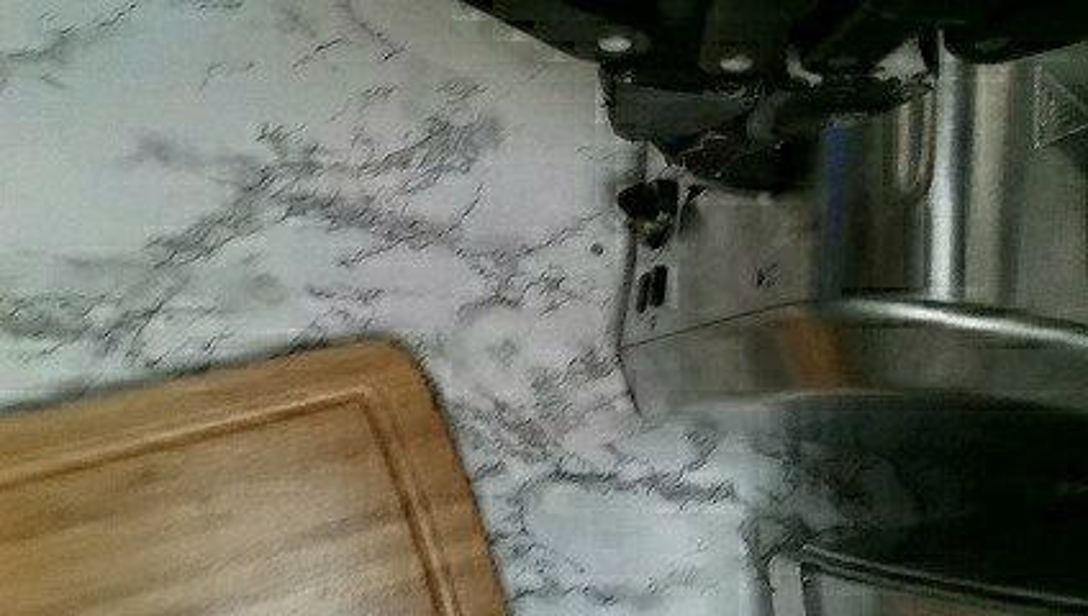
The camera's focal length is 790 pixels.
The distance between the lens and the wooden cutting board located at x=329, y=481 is 305 millimetres.
